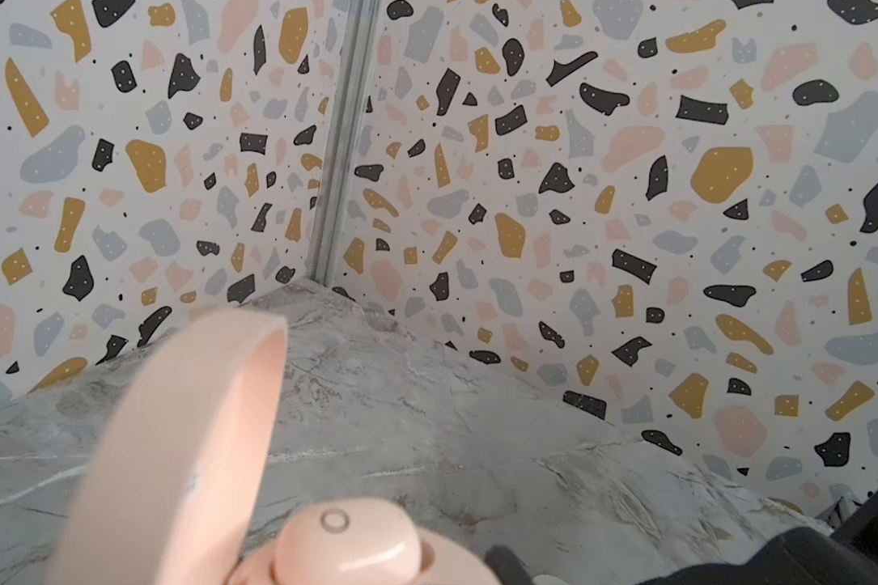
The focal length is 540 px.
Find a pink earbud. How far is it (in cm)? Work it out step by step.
Pixel: (350, 555)
Opposite edges: (274, 571), (417, 536)
Size in pixels = sqrt((417 - 274)^2 + (571 - 536)^2) = 147 px
Physical size ≈ 2.1 cm
Depth = focal length * physical size / size in pixels = 540 * 2.1 / 147 = 7.7 cm
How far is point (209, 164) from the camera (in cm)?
63.2
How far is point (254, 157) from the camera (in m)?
0.70
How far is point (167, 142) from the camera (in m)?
0.57
